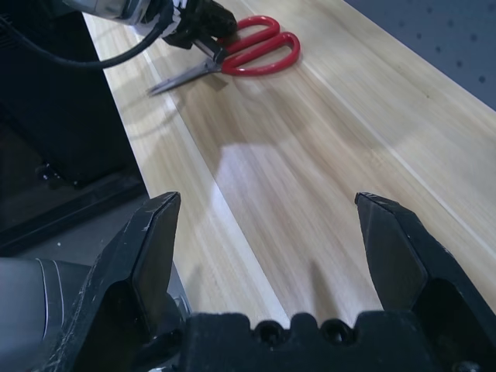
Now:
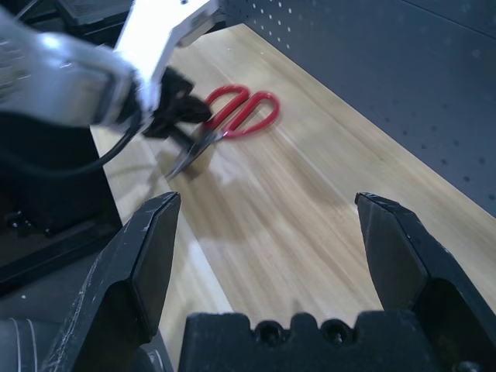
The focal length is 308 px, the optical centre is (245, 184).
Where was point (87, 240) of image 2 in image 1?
[113, 192]
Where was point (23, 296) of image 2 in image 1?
[59, 243]
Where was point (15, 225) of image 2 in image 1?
[45, 177]
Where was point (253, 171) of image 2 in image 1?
[279, 111]
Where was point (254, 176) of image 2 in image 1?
[280, 116]
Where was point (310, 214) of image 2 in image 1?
[342, 157]
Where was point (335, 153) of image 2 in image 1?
[373, 90]
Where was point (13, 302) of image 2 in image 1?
[50, 249]
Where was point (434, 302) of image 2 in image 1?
on the gripper
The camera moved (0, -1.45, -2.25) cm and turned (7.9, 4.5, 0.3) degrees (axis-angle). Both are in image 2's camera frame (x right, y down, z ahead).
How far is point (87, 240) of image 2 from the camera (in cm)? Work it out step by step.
In image 1: (113, 192)
Lens distortion: small
Without the rotation = (113, 192) rotated by (-7.9, -4.5, -0.3) degrees = (81, 237)
Disparity in x = 81 - 87 = -6 px, too small to triangulate
Estimated depth ≈ 84.3 cm
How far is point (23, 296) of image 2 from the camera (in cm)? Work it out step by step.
In image 1: (59, 243)
Lens distortion: small
Without the rotation = (59, 243) rotated by (-7.9, -4.5, -0.3) degrees = (17, 294)
Disparity in x = 17 - 23 = -6 px, too small to triangulate
Estimated depth ≈ 82.6 cm
